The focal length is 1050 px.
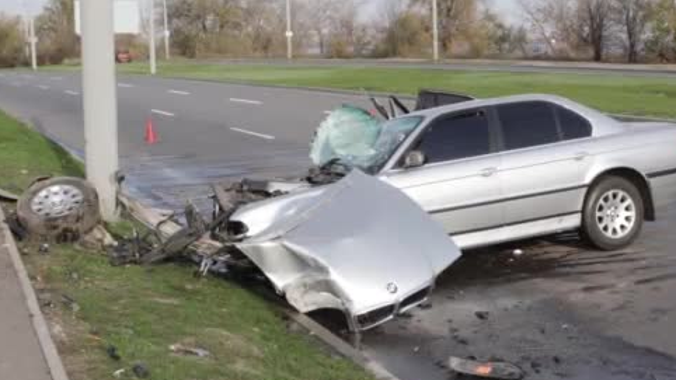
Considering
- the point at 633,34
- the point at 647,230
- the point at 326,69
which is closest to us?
the point at 647,230

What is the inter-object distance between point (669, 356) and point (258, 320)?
2.78 metres

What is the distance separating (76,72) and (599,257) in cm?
6036

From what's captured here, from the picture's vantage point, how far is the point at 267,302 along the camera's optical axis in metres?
8.10

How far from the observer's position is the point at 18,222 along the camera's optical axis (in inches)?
376

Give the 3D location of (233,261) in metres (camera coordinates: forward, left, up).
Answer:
(8.46, 0.84, -0.58)

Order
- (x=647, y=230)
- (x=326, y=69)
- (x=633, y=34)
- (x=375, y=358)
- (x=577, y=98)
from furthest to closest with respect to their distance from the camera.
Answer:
(x=633, y=34) > (x=326, y=69) > (x=577, y=98) > (x=647, y=230) > (x=375, y=358)

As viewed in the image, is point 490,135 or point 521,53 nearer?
point 490,135

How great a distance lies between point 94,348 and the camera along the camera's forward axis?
6.08 meters

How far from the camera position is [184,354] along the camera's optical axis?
6174 millimetres

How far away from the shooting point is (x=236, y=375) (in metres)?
5.82

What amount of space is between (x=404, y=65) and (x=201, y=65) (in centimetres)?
1906

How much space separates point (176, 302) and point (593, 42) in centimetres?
6233

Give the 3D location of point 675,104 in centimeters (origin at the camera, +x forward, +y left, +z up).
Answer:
(2521, -817, 207)

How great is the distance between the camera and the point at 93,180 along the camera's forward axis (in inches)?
418

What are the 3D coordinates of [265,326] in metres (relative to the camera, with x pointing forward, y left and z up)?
(7.25, 0.50, -0.94)

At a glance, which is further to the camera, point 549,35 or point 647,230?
point 549,35

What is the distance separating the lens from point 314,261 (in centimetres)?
706

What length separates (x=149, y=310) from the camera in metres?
7.24

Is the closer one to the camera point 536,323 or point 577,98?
point 536,323

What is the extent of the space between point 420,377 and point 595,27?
2497 inches

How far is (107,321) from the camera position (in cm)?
680

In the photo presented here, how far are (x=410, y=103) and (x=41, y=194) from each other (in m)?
19.9
